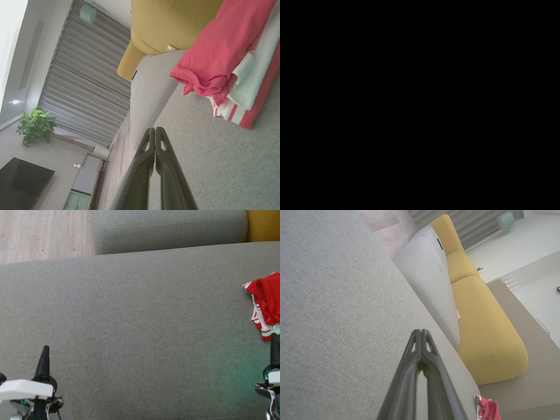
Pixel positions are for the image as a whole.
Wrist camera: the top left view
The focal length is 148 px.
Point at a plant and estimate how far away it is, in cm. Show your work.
Location: (35, 126)
Edges: (28, 147), (42, 111)
Apparent span = √((42 - 28)² + (147 - 111)²) = 39 px
Actual span ≈ 78.3 cm
Depth = focal length × actual span / apparent span = 148 × 78.3 / 39 = 297.1 cm
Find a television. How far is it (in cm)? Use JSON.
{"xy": [0, 186], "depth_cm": 200.4}
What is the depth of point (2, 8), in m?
1.938
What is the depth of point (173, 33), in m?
0.675
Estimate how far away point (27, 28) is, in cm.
256.7
